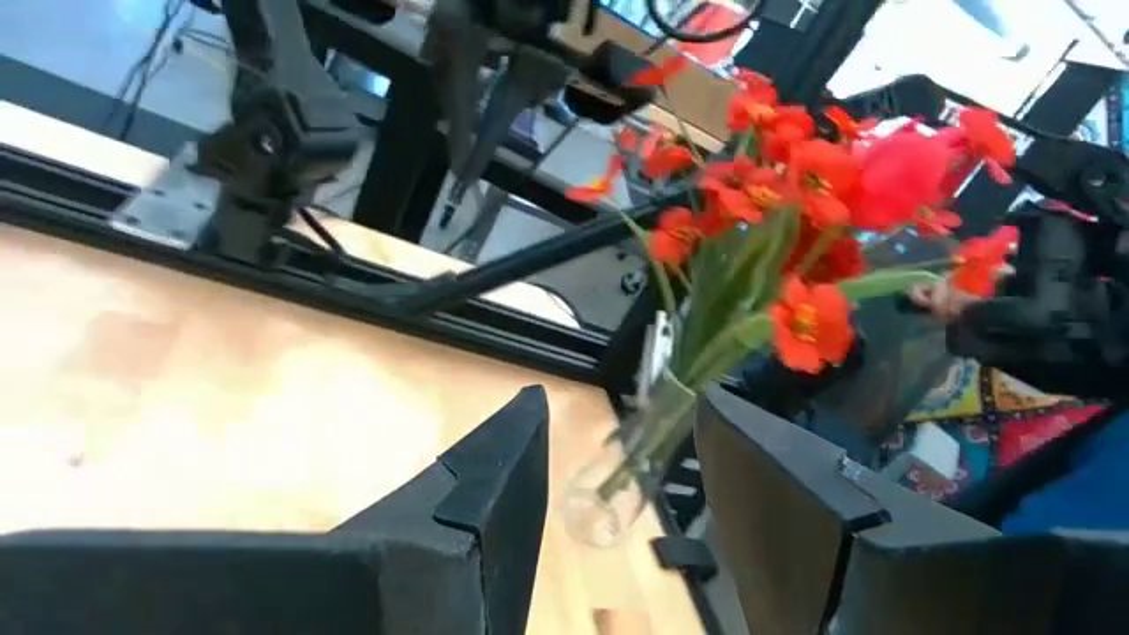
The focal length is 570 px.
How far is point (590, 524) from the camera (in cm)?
41.6
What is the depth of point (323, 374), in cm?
41.6
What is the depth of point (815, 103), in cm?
45.7
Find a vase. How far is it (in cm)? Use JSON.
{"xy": [613, 485], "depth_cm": 41.1}
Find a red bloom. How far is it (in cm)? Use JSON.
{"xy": [814, 334], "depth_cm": 21.3}
